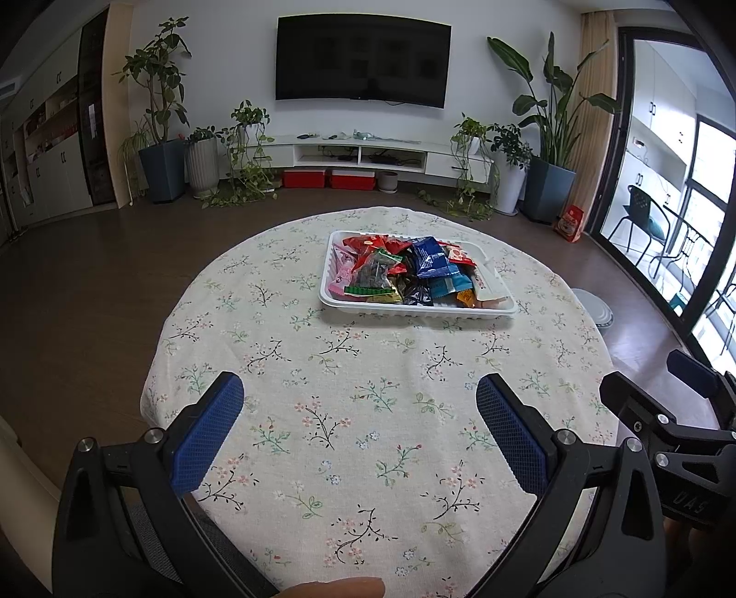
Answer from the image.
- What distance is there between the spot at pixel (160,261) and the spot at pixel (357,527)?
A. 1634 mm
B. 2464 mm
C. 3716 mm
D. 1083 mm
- A
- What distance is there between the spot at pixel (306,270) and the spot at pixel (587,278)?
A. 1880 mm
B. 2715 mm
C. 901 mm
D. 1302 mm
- A
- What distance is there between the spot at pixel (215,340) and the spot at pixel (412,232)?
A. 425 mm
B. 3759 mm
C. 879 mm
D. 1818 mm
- A
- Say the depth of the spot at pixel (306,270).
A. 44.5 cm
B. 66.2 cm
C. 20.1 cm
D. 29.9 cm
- A
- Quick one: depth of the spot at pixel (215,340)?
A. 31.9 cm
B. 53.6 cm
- A
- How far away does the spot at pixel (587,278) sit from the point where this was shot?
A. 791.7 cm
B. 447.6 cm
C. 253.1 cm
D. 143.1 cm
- D
